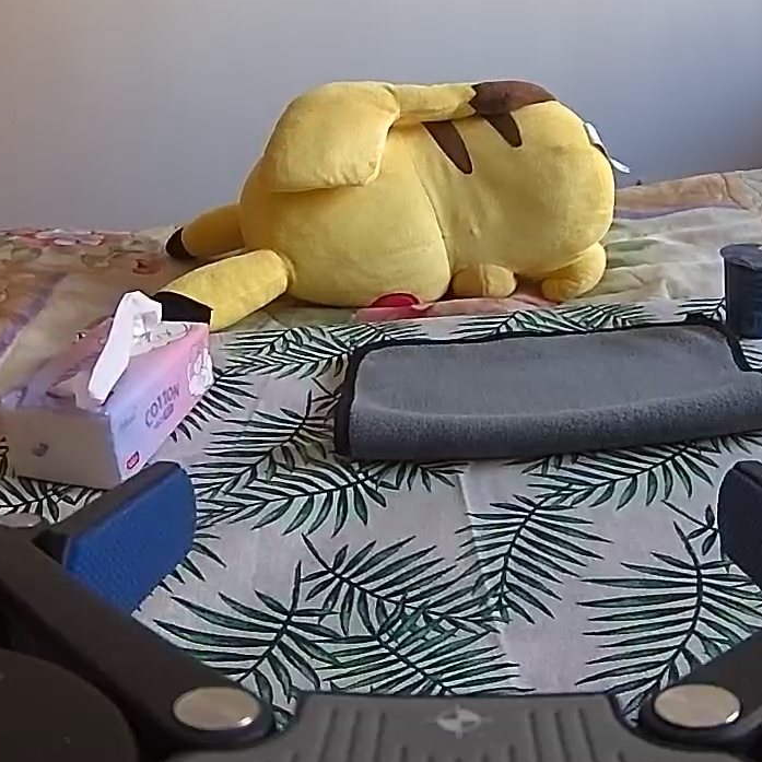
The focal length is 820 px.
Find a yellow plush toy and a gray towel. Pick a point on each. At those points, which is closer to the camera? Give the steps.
Yellow plush toy: pixel (428, 191), depth ≈ 80.3 cm
Gray towel: pixel (500, 399), depth ≈ 53.6 cm
Compare the depths: 53.6 < 80.3
Closer to the camera: gray towel
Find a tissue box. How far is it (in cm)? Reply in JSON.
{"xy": [57, 438], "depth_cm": 44.7}
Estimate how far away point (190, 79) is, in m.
1.72
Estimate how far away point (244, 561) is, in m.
0.39
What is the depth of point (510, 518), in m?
0.43
